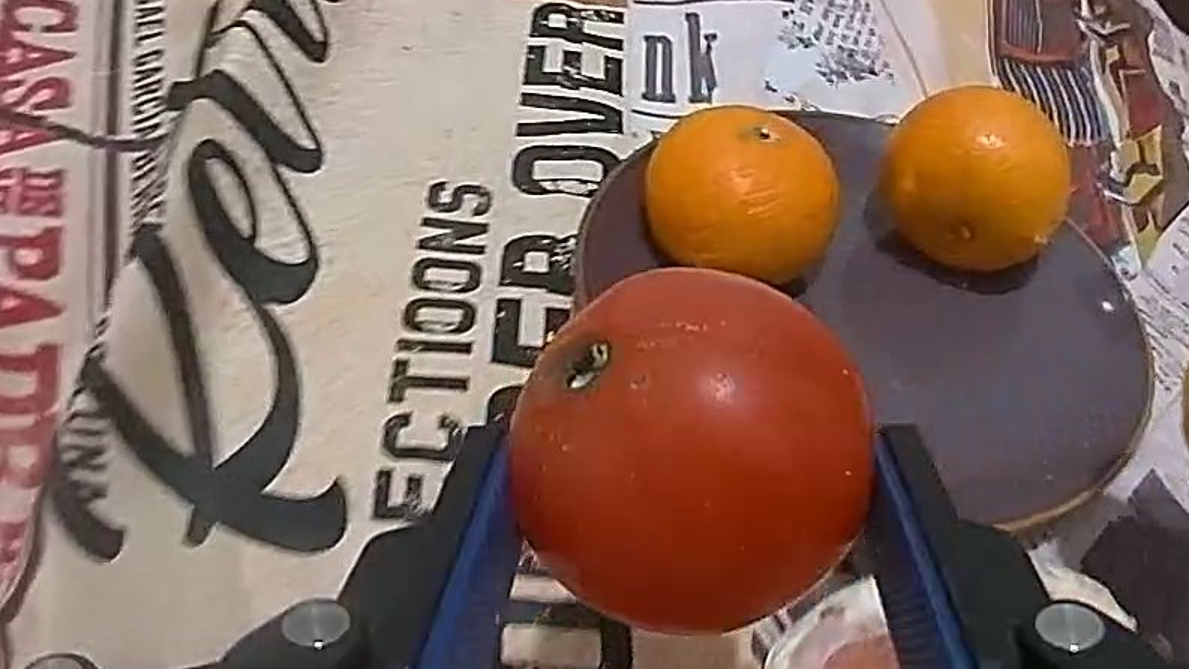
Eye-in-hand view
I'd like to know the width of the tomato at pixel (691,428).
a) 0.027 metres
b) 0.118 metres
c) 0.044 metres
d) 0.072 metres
c
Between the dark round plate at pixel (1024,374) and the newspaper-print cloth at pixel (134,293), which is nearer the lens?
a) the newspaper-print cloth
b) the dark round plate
a
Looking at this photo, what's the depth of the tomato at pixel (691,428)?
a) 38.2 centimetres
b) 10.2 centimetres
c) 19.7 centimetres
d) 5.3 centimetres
b
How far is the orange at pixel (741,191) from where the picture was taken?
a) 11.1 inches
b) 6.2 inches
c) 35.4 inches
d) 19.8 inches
a
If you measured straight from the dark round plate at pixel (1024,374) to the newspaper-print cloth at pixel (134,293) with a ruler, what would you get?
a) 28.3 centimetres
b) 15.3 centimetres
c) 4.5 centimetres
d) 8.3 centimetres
a
